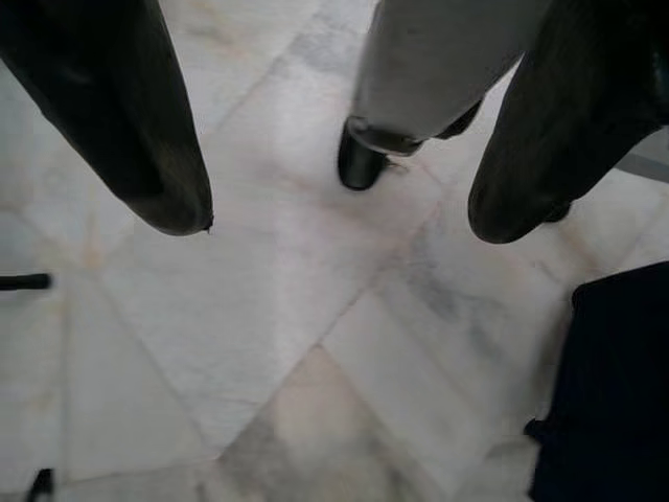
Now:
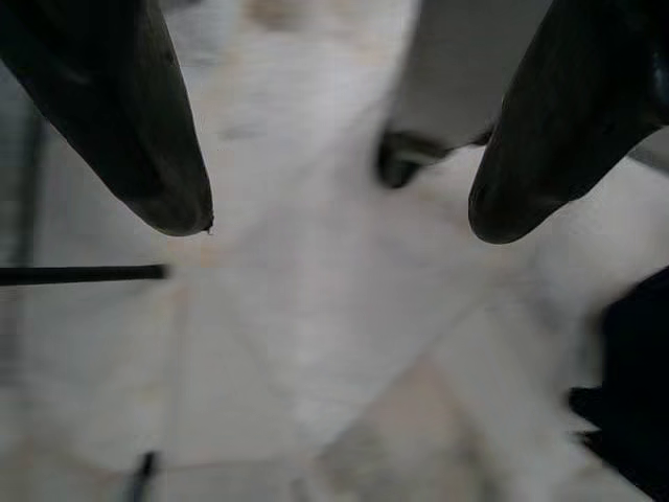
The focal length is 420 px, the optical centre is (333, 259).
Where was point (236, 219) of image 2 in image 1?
[114, 220]
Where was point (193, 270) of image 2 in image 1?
[76, 276]
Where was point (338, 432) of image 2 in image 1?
[235, 432]
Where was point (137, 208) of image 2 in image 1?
on the gripper
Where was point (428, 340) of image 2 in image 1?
[319, 330]
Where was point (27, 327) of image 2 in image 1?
out of view
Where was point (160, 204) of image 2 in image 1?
on the gripper
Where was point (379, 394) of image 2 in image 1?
[274, 390]
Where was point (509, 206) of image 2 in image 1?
on the gripper
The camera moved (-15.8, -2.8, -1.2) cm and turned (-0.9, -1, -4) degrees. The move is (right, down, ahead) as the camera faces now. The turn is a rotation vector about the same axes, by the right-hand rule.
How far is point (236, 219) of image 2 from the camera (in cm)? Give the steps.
Same point in image 1: (114, 220)
Lens distortion: small
With the camera's turn undone = (114, 220) rotated by (0.9, 1, 4) degrees = (126, 199)
Shift in x = 126 − 236 = -110 px
Pixels from centre = 126 − 333 = -207 px
Depth = (focal length × move right − pixels from centre × move ahead) / shift = (420 × (-15.8) − (-207) × (-1.2)) / (-110) = (-6636 − 248.4) / (-110) = -6884.4 / (-110) = 62.6 cm
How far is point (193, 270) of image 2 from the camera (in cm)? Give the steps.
Same point in image 1: (76, 276)
Lens distortion: small
With the camera's turn undone = (76, 276) rotated by (0.9, 1, 4) degrees = (86, 252)
Shift in x = 86 − 193 = -107 px
Pixels from centre = 86 − 333 = -247 px
Depth = (focal length × move right − pixels from centre × move ahead) / shift = (420 × (-15.8) − (-247) × (-1.2)) / (-107) = (-6636 − 296.4) / (-107) = -6932.4 / (-107) = 64.8 cm
